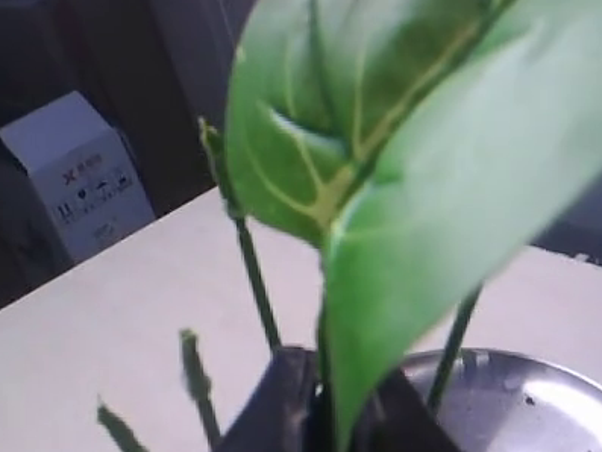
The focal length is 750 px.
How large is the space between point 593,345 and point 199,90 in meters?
1.29

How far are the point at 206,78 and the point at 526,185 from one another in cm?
161.3

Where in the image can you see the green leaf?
(460, 94)

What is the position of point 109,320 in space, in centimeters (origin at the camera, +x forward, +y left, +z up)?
(72.5, 18.1, -9.0)

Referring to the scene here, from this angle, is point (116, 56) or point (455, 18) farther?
point (116, 56)

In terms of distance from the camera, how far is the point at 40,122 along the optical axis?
155.7cm

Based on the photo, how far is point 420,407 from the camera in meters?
0.10

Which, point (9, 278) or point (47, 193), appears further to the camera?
point (9, 278)

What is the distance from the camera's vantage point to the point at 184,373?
0.61 meters

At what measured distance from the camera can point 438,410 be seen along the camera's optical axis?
508 mm

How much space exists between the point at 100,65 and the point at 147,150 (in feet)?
0.71

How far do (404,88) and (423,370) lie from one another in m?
0.47

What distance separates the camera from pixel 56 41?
1578 millimetres

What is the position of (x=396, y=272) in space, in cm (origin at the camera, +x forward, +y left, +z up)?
(7.9, -1.0, -0.5)

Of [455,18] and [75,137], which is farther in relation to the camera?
[75,137]

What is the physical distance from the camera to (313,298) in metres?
0.67

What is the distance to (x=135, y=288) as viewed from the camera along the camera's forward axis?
76.4 centimetres

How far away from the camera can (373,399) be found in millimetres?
95
